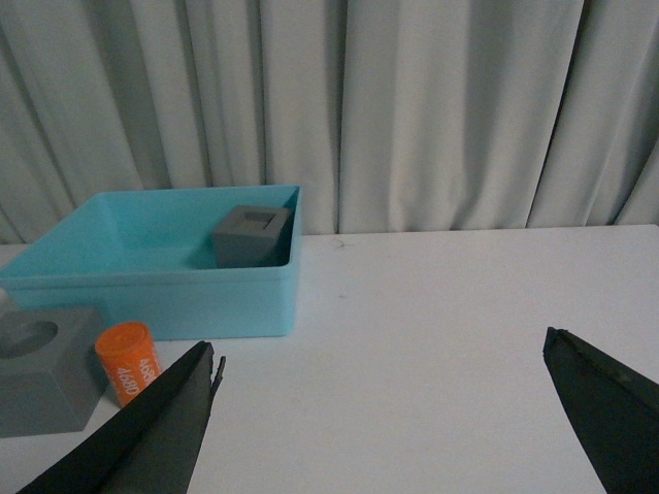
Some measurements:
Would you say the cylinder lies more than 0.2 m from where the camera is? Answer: Yes.
